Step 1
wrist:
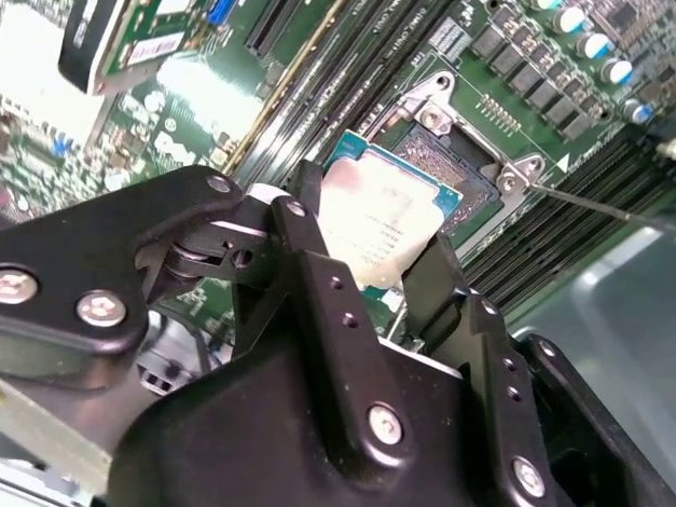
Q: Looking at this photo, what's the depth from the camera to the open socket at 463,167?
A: about 19.0 cm
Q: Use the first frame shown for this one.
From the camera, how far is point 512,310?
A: about 22.9 cm
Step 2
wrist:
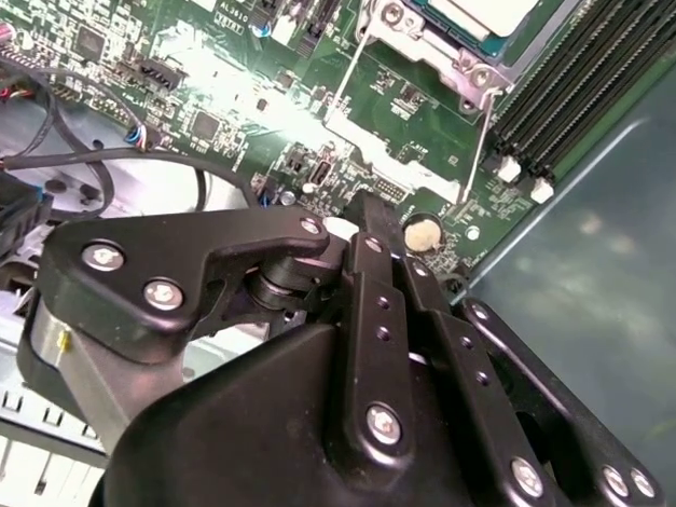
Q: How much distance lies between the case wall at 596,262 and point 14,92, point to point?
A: about 29.1 cm
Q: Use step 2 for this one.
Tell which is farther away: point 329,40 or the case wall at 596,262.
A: the case wall at 596,262
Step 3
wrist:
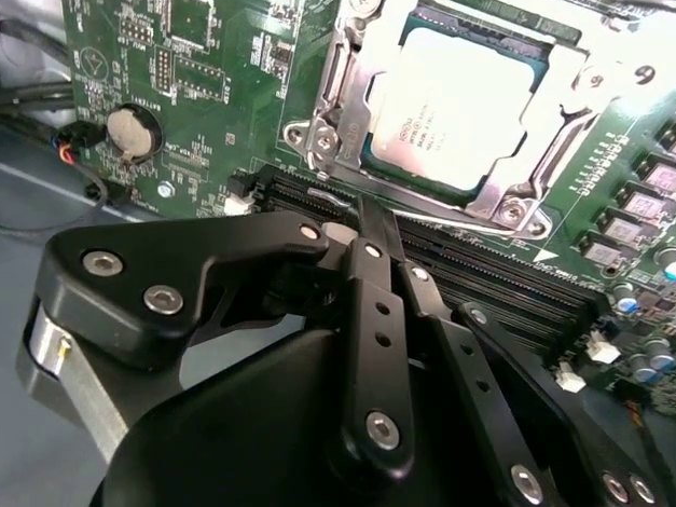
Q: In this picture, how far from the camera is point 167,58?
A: about 15.5 cm
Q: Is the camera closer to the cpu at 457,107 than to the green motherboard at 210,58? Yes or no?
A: yes
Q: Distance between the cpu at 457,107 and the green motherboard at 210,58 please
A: about 8.8 cm
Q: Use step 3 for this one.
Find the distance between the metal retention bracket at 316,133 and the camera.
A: about 14.9 cm
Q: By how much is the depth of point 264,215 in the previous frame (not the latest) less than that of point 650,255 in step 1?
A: 8.6 cm
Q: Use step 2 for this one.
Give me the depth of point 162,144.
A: about 21.2 cm
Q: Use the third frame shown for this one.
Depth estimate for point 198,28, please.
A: about 14.5 cm
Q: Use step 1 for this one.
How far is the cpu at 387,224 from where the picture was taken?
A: about 14.4 cm
